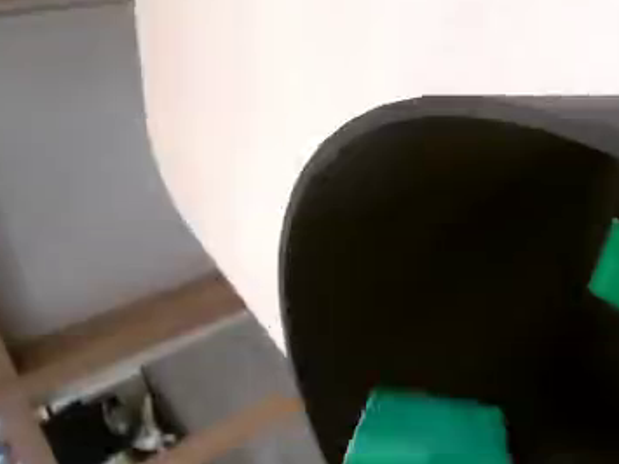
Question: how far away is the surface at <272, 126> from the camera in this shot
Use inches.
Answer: 11 inches

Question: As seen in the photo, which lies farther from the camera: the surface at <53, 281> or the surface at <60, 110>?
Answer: the surface at <53, 281>

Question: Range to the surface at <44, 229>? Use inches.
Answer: 26 inches

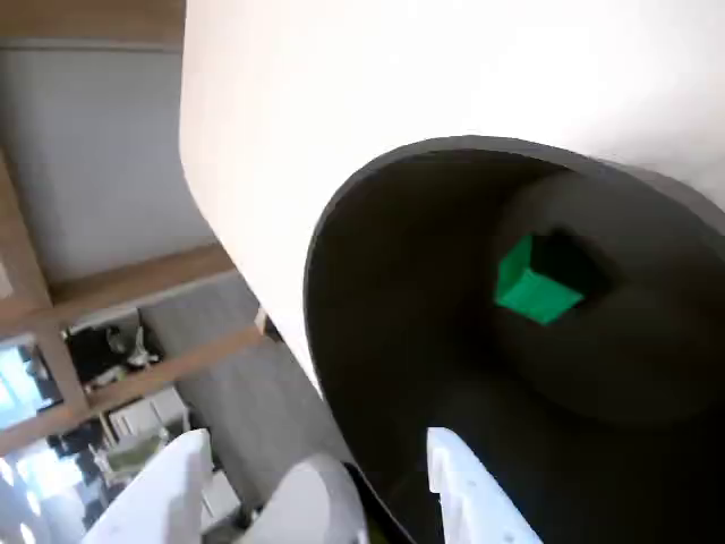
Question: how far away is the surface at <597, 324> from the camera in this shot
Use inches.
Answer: 6 inches

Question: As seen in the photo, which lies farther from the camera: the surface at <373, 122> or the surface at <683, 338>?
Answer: the surface at <373, 122>

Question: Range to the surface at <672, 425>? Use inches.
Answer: 6 inches

